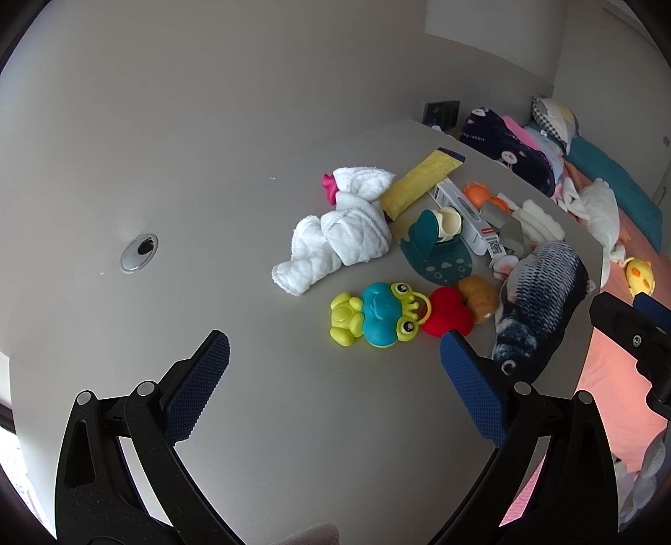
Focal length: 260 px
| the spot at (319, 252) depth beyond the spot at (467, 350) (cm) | 13.4 |
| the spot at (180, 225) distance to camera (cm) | 29.3 |
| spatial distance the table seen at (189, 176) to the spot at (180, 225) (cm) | 6.9 |
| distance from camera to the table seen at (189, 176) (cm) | 29.5 |
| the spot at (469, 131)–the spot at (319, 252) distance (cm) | 62.7 |
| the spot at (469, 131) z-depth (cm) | 57.0 |
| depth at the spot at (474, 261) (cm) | 26.0 |
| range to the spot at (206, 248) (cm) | 26.7 |
